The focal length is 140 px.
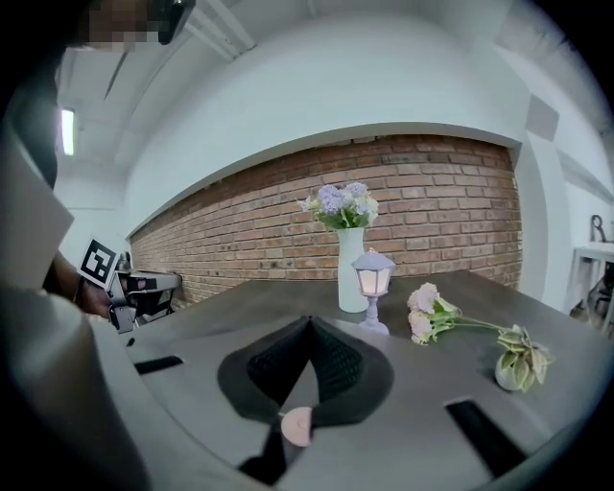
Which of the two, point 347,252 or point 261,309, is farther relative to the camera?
point 261,309

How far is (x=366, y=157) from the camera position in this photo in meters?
0.60

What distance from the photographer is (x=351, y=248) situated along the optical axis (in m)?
0.38

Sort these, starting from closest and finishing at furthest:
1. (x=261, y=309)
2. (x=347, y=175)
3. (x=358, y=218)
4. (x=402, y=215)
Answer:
(x=358, y=218) → (x=261, y=309) → (x=402, y=215) → (x=347, y=175)

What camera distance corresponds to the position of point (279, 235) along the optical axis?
0.76 metres

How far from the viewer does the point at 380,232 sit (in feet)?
2.01

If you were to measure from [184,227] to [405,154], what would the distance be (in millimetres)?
1661

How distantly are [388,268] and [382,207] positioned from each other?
1.545ft

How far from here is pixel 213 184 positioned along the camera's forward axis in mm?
893

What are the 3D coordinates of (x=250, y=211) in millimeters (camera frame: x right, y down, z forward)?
(-352, -203, 807)

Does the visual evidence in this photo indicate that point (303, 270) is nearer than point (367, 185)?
No

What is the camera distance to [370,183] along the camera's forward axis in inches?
23.96

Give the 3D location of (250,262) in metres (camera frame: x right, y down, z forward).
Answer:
(-0.360, 0.100, 0.833)

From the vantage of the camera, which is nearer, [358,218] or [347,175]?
[358,218]

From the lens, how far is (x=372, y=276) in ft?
0.75

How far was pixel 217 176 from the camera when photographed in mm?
778

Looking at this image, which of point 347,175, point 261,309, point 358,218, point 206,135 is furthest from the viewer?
point 206,135

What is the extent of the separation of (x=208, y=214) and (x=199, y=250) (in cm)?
31.3

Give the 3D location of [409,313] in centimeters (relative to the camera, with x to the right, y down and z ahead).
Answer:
(25.8, 17.7, 31.7)

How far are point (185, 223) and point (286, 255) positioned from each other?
1037 mm

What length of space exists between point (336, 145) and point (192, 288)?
61.19 inches

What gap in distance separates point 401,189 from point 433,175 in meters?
0.18

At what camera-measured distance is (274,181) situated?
747mm
